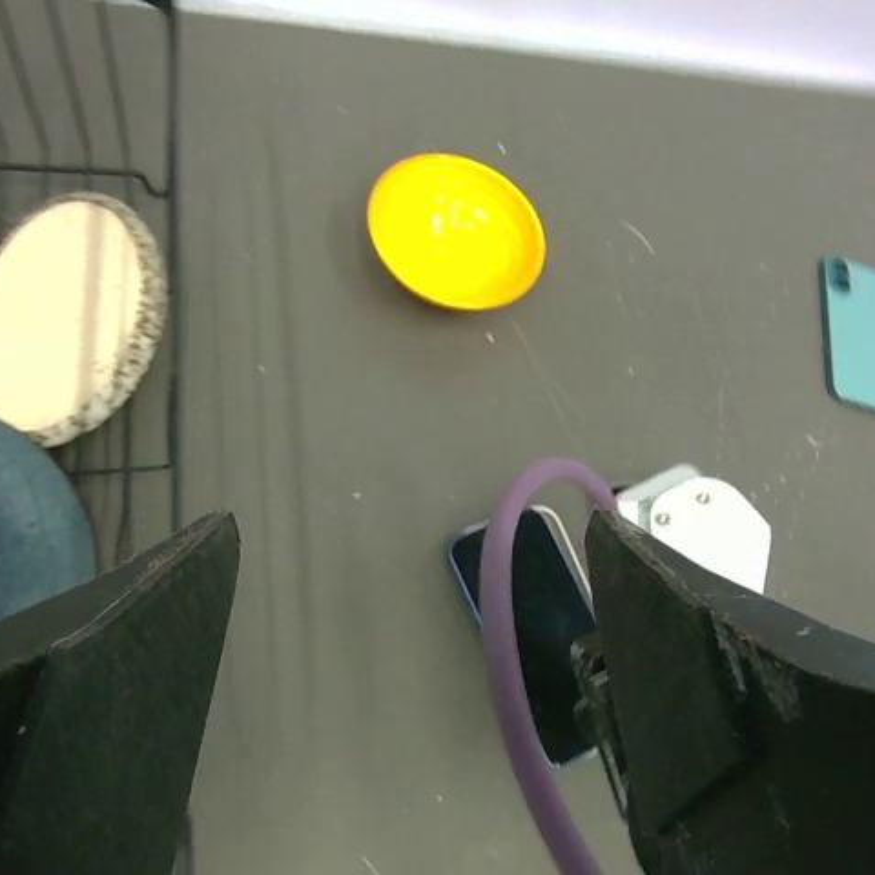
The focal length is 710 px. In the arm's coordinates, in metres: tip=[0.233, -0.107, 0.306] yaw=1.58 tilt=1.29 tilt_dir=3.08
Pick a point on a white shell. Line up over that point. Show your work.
White shell: pixel (61, 318)
Where the gripper would land: (290, 671)
Error right in the image ≈ -0.151 m
Error up in the image ≈ 0.186 m
Image right, in the arm's axes = (cos(yaw), sin(yaw)) = (cos(1.58), sin(1.58)) = (-0.009, 1.000)
Image up, in the arm's axes = (-sin(yaw), cos(yaw)) = (-1.000, -0.009)
Move = error right * image right + error up * image up = -0.151 * (-0.009, 1.000) + 0.186 * (-1.000, -0.009) = (-0.185, -0.153) m
Target = tip + move = (0.233, -0.107) + (-0.185, -0.153) = (0.048, -0.260) m
Distance to move = sqrt((-0.185)^2 + (-0.153)^2) = 0.240 m
Lined up before moving (within 0.02 m)? 0.240 >= 0.02, so no
